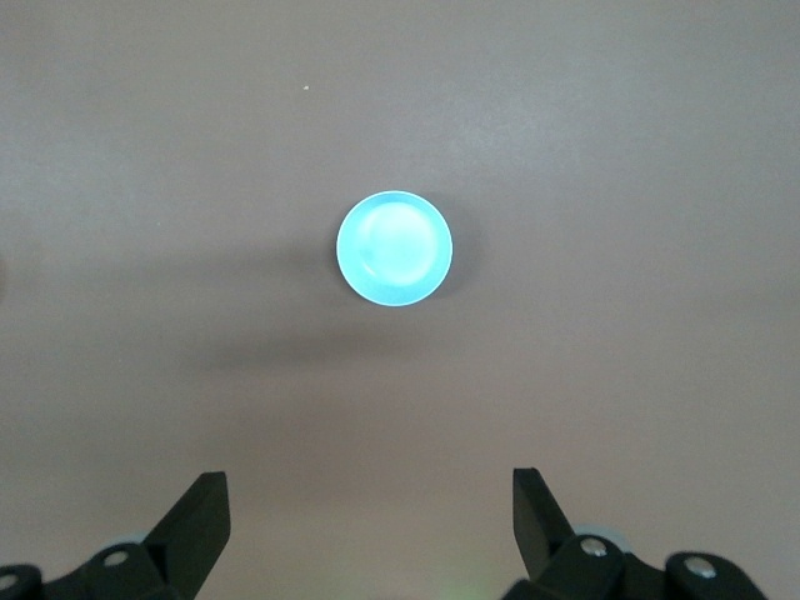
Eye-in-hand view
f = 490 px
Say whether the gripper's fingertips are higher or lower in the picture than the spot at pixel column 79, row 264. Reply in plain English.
In the picture, the gripper's fingertips appear lower than the spot at pixel column 79, row 264.
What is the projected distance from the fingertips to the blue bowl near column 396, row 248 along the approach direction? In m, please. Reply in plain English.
Moving straight along its axis, the tool tip reaches the level of the blue bowl near column 396, row 248 after 0.391 m.
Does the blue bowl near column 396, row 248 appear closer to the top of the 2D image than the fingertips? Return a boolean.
True.
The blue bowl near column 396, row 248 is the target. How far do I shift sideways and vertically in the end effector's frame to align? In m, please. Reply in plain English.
The sideways and vertical offset from the gripper's axis to the blue bowl near column 396, row 248 is 0.007 m to the right and 0.075 m up.
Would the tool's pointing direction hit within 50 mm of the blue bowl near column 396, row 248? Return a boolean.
False
